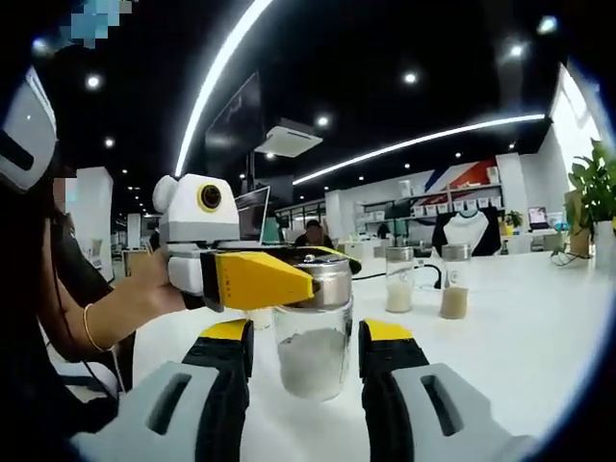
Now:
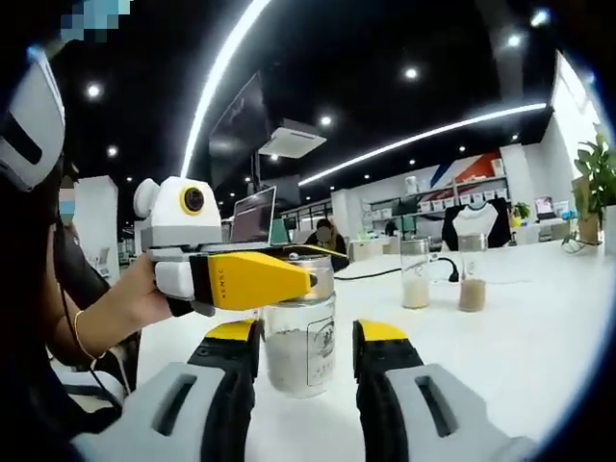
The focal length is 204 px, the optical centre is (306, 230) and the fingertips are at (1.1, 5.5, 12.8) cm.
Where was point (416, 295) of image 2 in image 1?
[399, 299]
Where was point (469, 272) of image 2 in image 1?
[452, 281]
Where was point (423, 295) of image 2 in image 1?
[406, 300]
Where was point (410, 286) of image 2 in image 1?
[394, 291]
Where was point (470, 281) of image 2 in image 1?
[452, 289]
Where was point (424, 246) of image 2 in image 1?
[409, 254]
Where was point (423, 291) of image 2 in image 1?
[406, 296]
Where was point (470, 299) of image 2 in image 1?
[451, 307]
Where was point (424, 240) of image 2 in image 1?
[411, 246]
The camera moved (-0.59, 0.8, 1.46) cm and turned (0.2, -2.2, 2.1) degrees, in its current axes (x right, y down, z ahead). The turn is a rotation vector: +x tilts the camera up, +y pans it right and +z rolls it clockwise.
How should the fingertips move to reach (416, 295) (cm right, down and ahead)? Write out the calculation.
In image 1: (399, 299)
Lens distortion: too large to triangulate
Depth by eye ~ 30.2 cm
Right of the camera ~ 19.0 cm
Down from the camera ~ 11.1 cm
From the fingertips = (right, down, depth) - fingertips = (19.0, 11.1, 30.2) - (1.1, 5.5, 12.8) = (17.9, 5.6, 17.4) cm
If I closed now, would that point be between the fingertips? no
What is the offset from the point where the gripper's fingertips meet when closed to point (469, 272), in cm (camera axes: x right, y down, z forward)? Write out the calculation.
In image 1: (452, 281)
Lens distortion: too large to triangulate
Depth by eye ~ 23.2 cm
Right of the camera ~ 24.9 cm
Down from the camera ~ 6.4 cm
From the fingertips = (right, down, depth) - fingertips = (24.9, 6.4, 23.2) - (1.1, 5.5, 12.8) = (23.8, 0.9, 10.4) cm
If I closed now, would that point be between the fingertips? no
